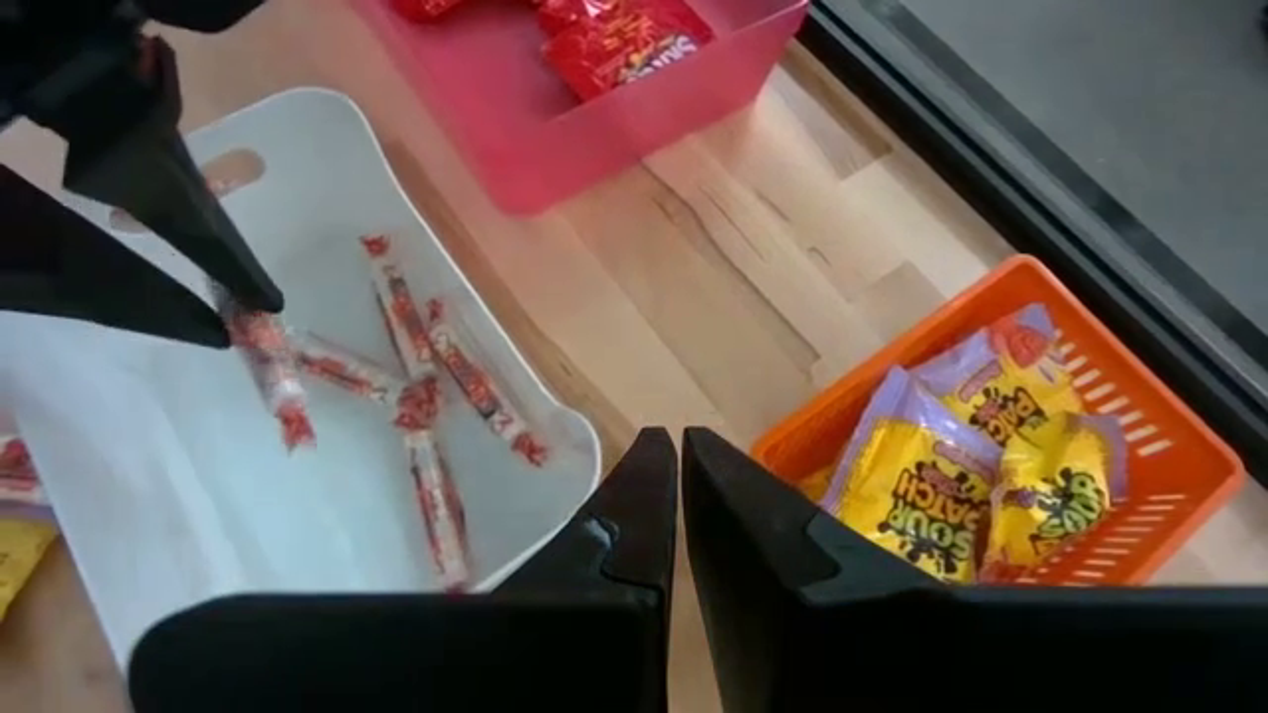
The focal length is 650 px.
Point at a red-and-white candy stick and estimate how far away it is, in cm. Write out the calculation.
Pixel: (496, 408)
Endpoints: (426, 312), (535, 464)
Span in pixels = √((535 − 426)² + (464 − 312)²) = 187 px
True span ≈ 8.2 cm
Distance = focal length × true span / span in pixels = 650 × 8.2 / 187 = 28.5 cm
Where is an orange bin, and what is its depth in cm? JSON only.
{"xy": [1185, 474], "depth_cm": 24.1}
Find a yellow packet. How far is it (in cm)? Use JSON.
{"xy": [1062, 474], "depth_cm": 22.3}
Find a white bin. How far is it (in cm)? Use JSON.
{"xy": [205, 515], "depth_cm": 24.9}
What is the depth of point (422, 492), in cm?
25.3
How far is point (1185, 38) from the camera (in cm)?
162.8
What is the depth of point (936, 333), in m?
0.255
